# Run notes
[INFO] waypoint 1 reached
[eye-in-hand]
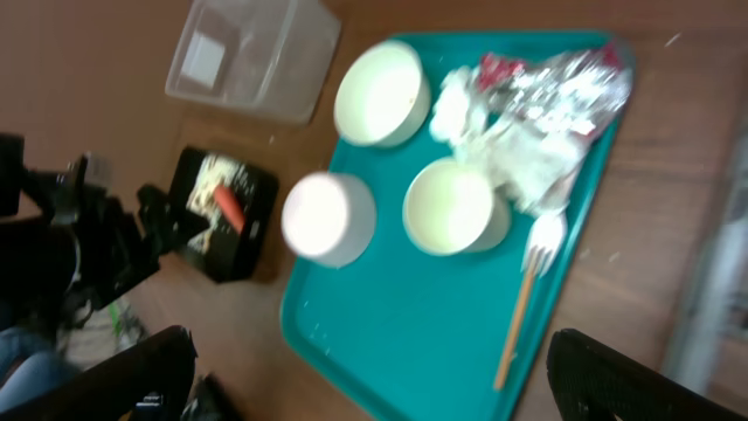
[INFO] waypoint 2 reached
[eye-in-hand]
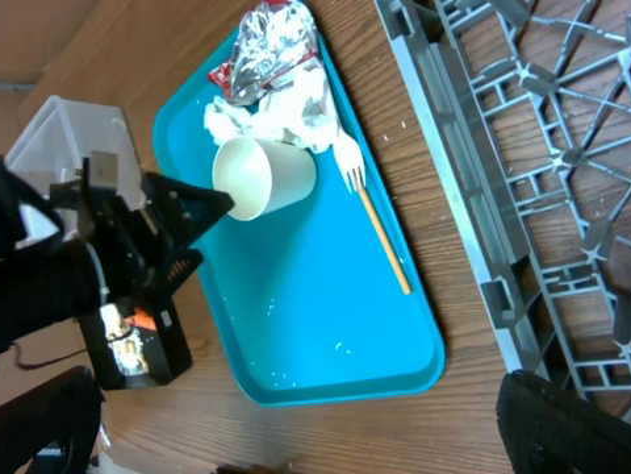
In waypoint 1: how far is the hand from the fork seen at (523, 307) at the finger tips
Roughly 27.3 cm.
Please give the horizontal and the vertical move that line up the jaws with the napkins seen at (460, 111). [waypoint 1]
8.8 cm right; 0.2 cm up.
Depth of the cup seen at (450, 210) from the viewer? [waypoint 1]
Roughly 31.6 cm.
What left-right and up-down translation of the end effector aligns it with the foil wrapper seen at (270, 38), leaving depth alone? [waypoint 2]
3.0 cm left; 7.3 cm up.
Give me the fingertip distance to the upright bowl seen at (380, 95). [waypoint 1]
Roughly 40.8 cm.
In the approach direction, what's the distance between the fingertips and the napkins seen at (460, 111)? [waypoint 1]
Roughly 31.6 cm.
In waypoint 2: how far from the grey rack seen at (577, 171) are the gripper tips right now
Roughly 28.9 cm.
